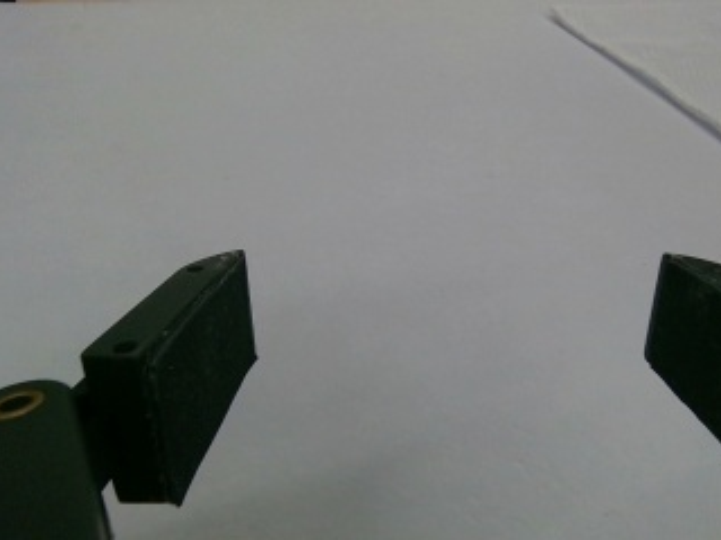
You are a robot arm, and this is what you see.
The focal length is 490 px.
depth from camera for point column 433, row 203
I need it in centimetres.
Seen from the camera, point column 433, row 203 lies at a depth of 22.6 centimetres.

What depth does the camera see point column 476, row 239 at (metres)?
Point column 476, row 239 appears at a camera distance of 0.210 metres.

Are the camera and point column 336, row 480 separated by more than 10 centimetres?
Yes

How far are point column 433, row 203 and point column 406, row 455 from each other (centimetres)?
Between point column 433, row 203 and point column 406, row 455, the distance is 11.9 centimetres.

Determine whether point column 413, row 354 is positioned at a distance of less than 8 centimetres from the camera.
No

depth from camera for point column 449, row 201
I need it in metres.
The distance between the lens and point column 449, row 201 is 0.228 metres.

